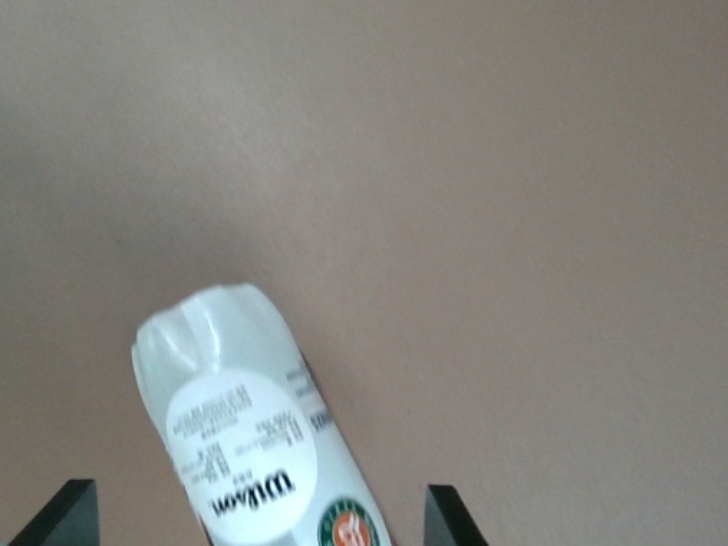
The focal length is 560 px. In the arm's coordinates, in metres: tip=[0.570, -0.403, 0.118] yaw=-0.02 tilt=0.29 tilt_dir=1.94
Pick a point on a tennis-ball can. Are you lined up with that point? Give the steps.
Tennis-ball can: at (243, 446)
Spot straight below the gripper: (286, 492)
Error right in the image ~ -0.016 m
Error up in the image ~ 0.018 m
Image right, in the arm's axes = (cos(yaw), sin(yaw)) = (cos(-0.02), sin(-0.02)) = (1.000, -0.020)
Image up, in the arm's axes = (-sin(yaw), cos(yaw)) = (0.020, 1.000)
Move = error right * image right + error up * image up = -0.016 * (1.000, -0.020) + 0.018 * (0.020, 1.000) = (-0.016, 0.018) m
Goal = tip + move = (0.570, -0.403) + (-0.016, 0.018) = (0.554, -0.385) m
Distance to move = sqrt((-0.016)**2 + 0.018**2) = 0.024 m
Lined up (within 0.02 m)? 0.024 >= 0.02, so no
